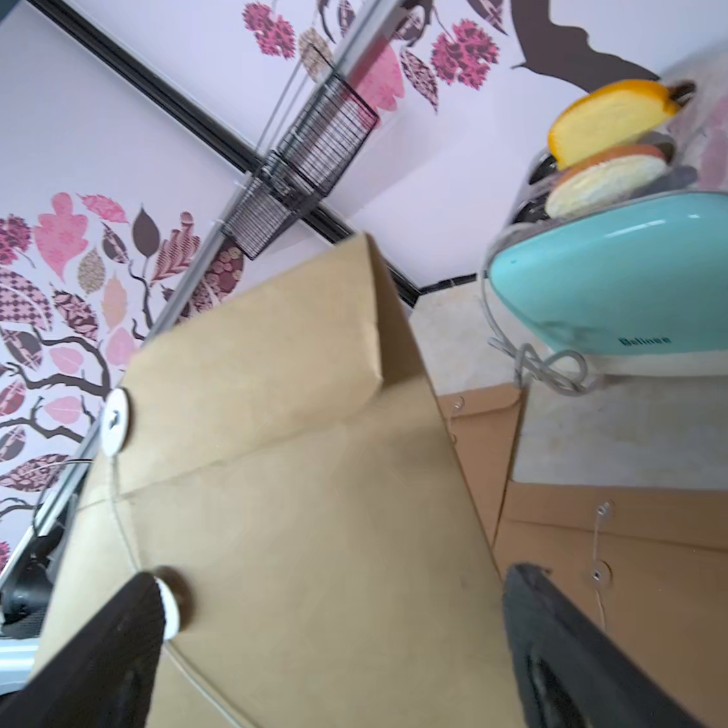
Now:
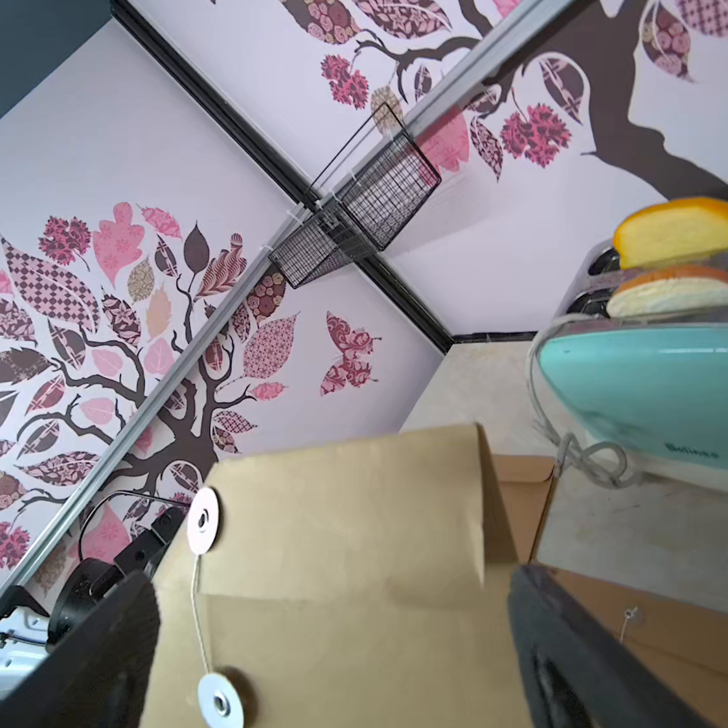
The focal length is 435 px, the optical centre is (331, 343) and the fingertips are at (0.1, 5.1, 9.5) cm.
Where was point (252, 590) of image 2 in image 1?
[166, 472]
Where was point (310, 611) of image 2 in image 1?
[229, 479]
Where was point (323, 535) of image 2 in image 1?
[229, 393]
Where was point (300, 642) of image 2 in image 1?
[226, 515]
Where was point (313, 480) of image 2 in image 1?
[216, 342]
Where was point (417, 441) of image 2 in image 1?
[310, 268]
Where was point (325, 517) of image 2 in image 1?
[230, 375]
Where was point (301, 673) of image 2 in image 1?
[231, 548]
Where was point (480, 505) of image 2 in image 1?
[373, 307]
